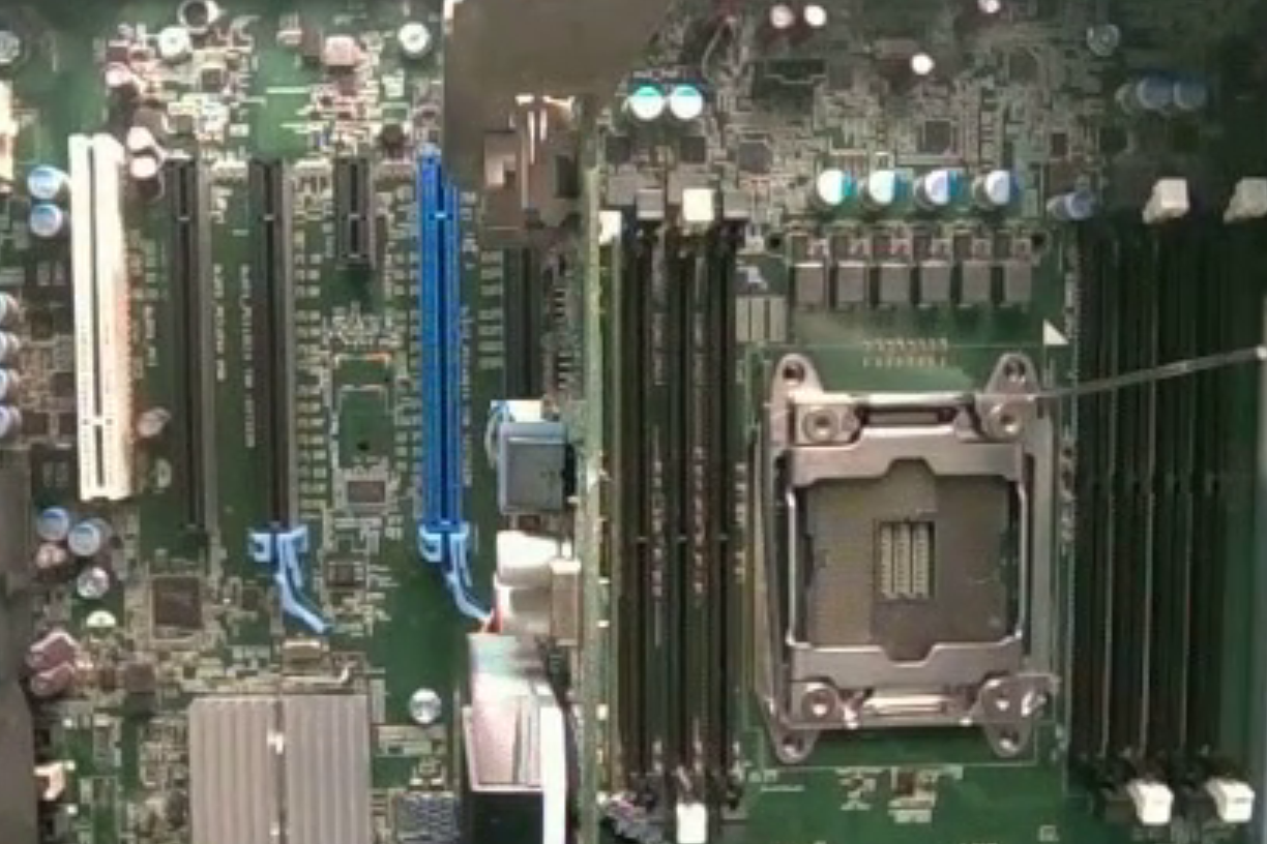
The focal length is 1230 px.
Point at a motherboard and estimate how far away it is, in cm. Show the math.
Pixel: (911, 668)
Endpoints: (32, 490), (1246, 464)
Span in pixels = sqrt((1246 - 32)**2 + (490 - 464)**2) = 1214 px
Actual span ~ 30.5 cm
Distance = focal length * actual span / span in pixels = 1230 * 30.5 / 1214 = 30.9 cm
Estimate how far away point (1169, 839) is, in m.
0.31
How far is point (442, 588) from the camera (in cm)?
30.6
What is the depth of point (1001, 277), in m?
0.30
